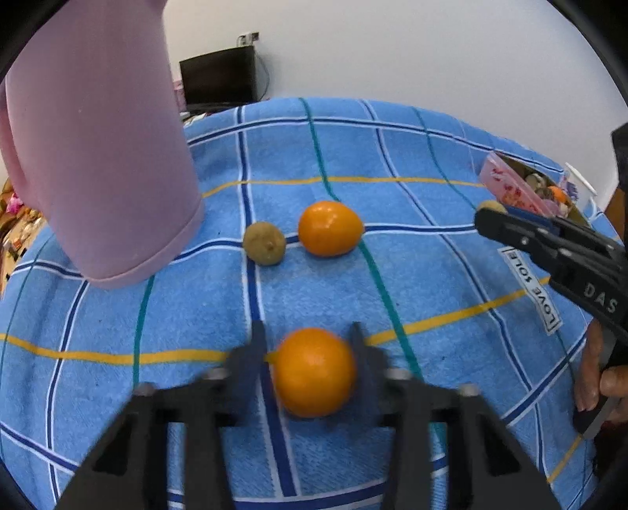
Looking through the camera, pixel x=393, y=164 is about 9.6 in away.
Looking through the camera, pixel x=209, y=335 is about 4.7 in away.
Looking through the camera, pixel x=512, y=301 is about 5.4 in away.
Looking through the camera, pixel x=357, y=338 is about 4.0 in away.
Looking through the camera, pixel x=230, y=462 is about 3.1 in away.
